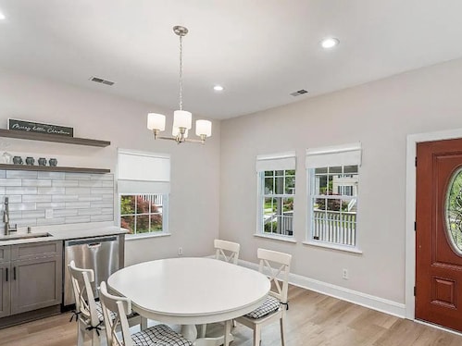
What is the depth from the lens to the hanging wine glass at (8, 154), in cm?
351.4
